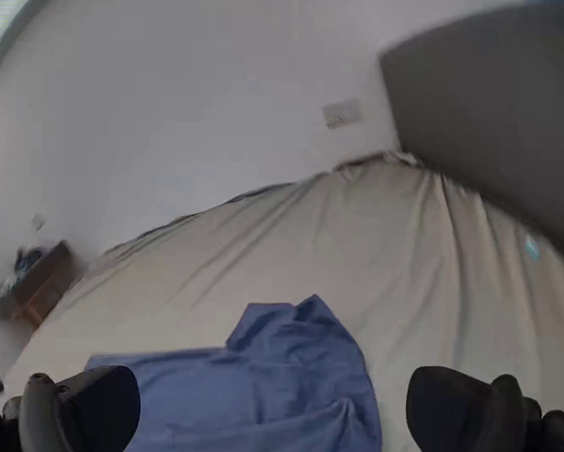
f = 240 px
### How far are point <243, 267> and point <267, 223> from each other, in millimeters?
239mm

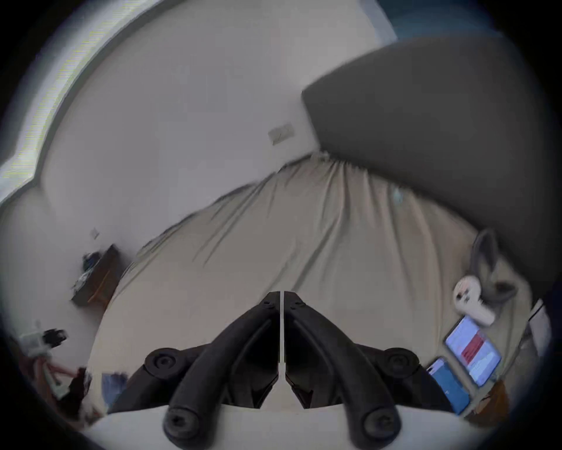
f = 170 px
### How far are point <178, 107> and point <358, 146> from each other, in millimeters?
1210mm

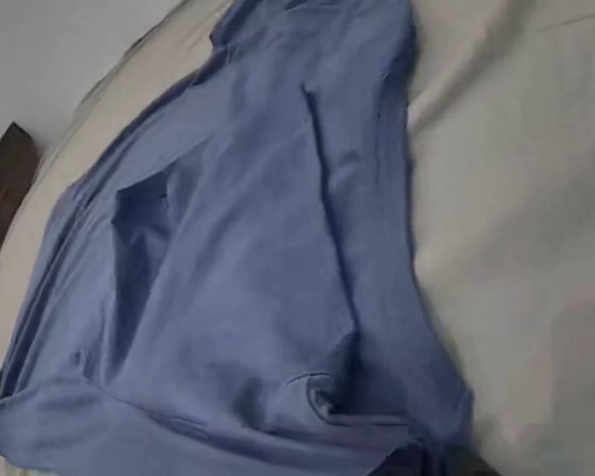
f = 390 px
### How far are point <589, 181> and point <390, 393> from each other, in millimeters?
111mm

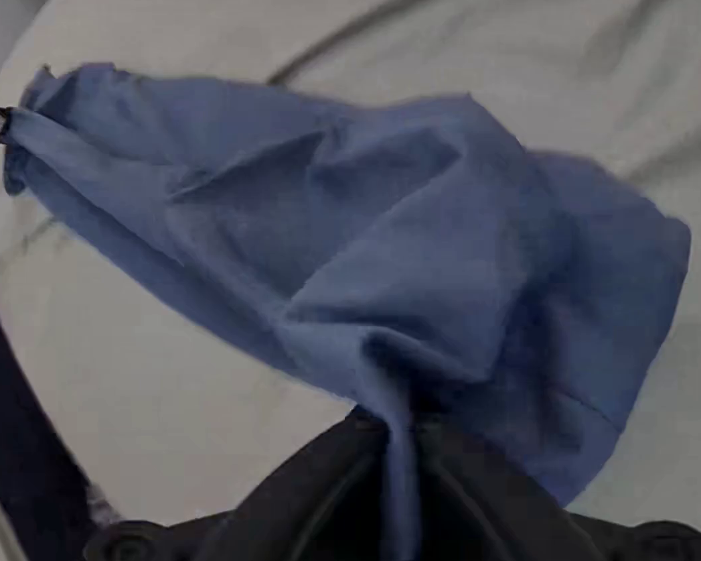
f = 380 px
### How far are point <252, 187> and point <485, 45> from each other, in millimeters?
157mm

